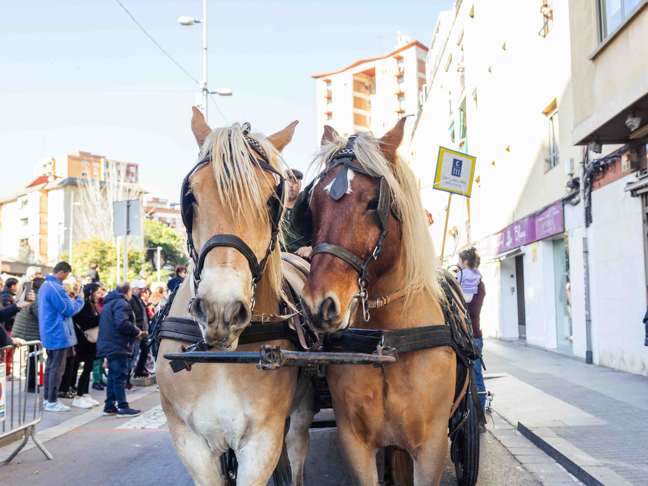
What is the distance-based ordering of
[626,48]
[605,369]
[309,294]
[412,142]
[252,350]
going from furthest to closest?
1. [412,142]
2. [605,369]
3. [626,48]
4. [252,350]
5. [309,294]

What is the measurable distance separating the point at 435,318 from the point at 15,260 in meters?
64.9

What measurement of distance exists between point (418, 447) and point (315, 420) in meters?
1.70

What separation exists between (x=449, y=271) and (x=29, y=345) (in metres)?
5.31

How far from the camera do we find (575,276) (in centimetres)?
1265

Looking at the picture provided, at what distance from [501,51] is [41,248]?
2564 inches

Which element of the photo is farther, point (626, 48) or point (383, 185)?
point (626, 48)

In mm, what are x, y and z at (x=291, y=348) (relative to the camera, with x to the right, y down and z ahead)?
(-161, 533, 2939)

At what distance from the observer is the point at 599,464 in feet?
15.7

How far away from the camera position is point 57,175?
75.8m

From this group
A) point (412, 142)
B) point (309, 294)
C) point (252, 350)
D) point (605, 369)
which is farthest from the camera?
point (412, 142)

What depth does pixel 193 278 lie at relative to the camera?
268 cm

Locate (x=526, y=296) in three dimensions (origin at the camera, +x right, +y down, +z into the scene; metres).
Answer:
(5.88, 1.54, 16.82)

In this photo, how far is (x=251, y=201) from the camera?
2448 mm

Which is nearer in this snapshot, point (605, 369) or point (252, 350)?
point (252, 350)

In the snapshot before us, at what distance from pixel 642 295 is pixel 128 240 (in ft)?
129

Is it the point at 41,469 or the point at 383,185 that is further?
the point at 41,469

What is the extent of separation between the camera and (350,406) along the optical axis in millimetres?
2700

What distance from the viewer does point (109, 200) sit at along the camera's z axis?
49586mm

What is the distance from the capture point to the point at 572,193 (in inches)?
489

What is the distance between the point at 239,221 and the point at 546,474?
12.8 ft

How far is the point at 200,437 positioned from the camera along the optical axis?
263 cm

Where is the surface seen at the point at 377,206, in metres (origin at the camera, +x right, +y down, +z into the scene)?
(0.24, -0.16, 2.57)
